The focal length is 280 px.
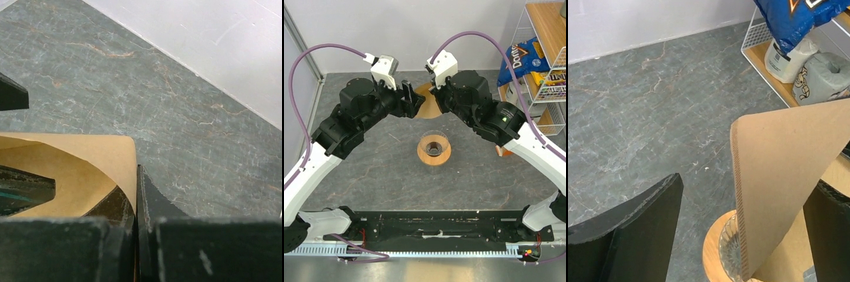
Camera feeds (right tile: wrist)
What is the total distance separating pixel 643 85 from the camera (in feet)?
2.107

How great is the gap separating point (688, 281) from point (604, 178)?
240mm

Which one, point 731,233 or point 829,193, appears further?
point 731,233

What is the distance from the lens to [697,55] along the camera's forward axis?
71.1 centimetres

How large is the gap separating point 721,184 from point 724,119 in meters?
0.158

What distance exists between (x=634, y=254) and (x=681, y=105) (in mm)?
560

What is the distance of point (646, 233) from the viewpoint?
0.097 meters

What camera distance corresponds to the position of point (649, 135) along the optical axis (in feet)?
1.924

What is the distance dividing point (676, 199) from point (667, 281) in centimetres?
38.7

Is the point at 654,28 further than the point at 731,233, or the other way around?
the point at 654,28

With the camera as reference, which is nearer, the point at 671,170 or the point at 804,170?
the point at 804,170

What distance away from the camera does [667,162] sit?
56.3 centimetres

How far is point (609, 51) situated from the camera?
67.2cm

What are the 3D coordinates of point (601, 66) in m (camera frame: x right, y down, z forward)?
(-0.239, -0.166, 0.650)

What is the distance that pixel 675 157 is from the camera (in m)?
0.571

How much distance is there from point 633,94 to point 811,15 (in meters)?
0.399

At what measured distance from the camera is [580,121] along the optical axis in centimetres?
58.0

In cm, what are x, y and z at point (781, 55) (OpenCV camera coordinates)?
(17.1, -20.4, 63.4)

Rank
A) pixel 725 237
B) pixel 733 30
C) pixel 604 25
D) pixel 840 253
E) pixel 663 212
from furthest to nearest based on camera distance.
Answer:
1. pixel 733 30
2. pixel 604 25
3. pixel 725 237
4. pixel 663 212
5. pixel 840 253

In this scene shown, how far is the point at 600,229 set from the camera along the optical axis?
0.265 feet

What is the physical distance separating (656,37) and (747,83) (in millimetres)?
254

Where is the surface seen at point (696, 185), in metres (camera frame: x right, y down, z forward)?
(-0.023, 0.089, 0.548)

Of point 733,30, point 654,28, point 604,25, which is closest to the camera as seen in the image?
point 604,25
